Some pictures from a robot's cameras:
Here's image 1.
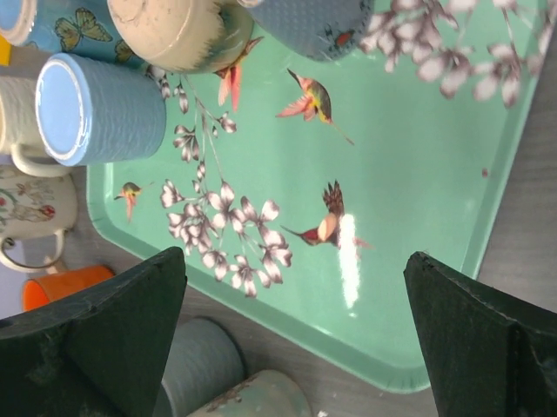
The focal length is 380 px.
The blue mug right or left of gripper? left
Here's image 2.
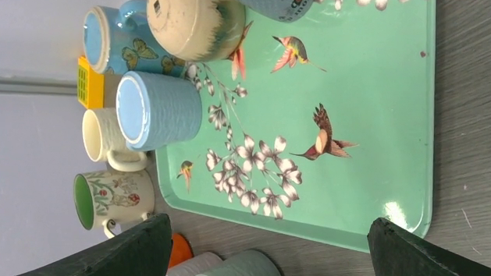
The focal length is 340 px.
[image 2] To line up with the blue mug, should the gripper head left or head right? left
